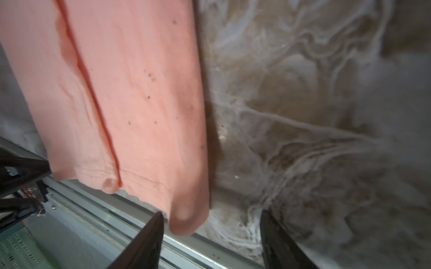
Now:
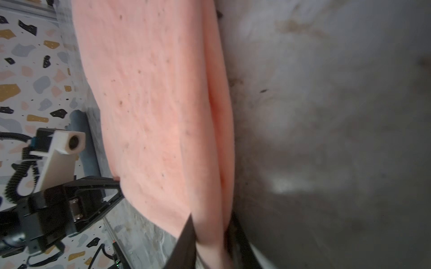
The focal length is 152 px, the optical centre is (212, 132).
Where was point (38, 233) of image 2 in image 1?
moved
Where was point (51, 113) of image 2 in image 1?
out of view
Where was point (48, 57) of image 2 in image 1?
out of view
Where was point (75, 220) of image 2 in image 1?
moved
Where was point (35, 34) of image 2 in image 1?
out of view
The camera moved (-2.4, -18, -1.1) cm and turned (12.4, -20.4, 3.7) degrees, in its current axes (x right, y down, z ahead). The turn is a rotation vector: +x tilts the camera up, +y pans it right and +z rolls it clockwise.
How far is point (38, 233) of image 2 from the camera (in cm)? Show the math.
Match in image 1: it moved, so can't triangulate
Depth by eye ≈ 17.9 cm
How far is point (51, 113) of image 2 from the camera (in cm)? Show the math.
Match in image 1: out of view, so can't triangulate
Depth by eye ≈ 54.4 cm
